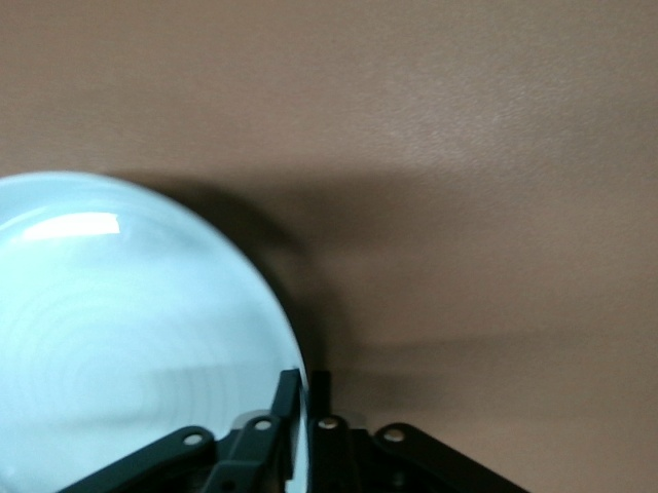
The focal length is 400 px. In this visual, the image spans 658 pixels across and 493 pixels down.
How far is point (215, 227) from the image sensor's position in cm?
15.2

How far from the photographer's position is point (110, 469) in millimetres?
98

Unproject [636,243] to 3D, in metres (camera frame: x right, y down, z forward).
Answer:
(0.107, -0.001, 0.138)

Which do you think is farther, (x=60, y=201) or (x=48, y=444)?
(x=48, y=444)

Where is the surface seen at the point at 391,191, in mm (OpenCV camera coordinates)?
(21, -20, 143)

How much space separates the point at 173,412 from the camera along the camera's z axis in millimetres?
167

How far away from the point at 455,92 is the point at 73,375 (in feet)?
0.612

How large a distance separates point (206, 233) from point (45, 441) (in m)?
0.121

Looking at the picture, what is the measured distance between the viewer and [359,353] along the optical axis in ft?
0.513

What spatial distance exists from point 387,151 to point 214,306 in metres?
0.088

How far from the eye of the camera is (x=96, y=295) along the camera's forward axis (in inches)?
6.18

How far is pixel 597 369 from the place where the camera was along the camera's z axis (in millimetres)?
148

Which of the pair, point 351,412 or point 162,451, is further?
point 351,412

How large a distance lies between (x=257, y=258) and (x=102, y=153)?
0.071 meters

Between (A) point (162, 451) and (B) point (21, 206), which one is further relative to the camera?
(B) point (21, 206)

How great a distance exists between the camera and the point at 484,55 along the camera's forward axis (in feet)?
0.432

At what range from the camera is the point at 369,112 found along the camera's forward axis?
138 mm

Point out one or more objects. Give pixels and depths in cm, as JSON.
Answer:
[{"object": "plate", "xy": [123, 329], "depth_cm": 16.0}]
